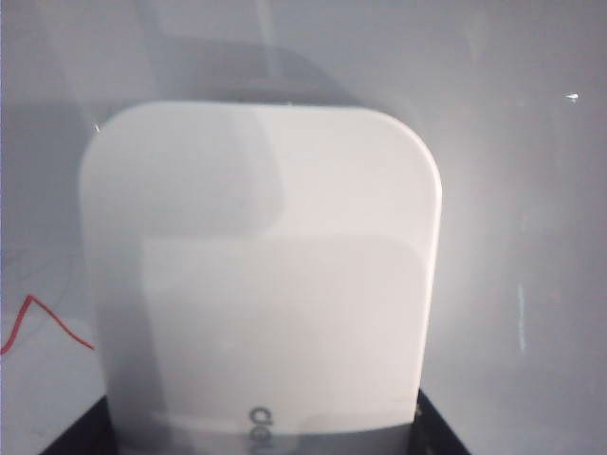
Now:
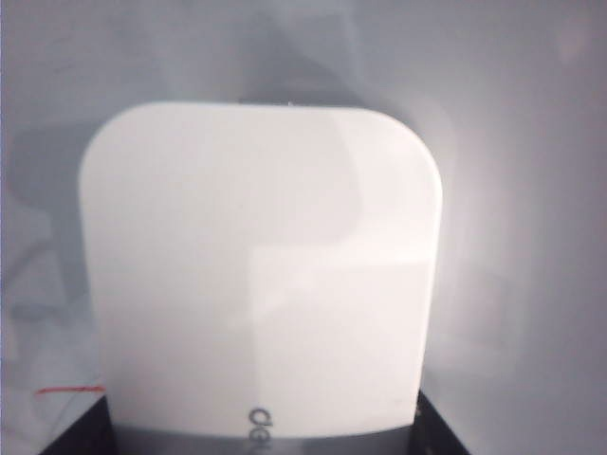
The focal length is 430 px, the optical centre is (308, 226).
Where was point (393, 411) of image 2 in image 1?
moved
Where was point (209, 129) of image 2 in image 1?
moved
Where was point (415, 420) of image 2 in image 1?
on the gripper
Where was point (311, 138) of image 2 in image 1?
moved
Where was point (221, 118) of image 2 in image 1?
moved
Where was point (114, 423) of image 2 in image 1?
on the gripper
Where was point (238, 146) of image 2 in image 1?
moved
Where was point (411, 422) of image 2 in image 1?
moved
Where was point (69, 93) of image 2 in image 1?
out of view
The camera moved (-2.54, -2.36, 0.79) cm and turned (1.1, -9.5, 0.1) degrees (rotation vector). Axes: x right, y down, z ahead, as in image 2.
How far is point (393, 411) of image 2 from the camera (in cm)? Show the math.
In image 1: it moved, so can't triangulate
Estimated depth ~ 8.7 cm
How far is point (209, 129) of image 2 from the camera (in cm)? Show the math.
In image 1: it moved, so can't triangulate
Estimated depth ~ 7.0 cm
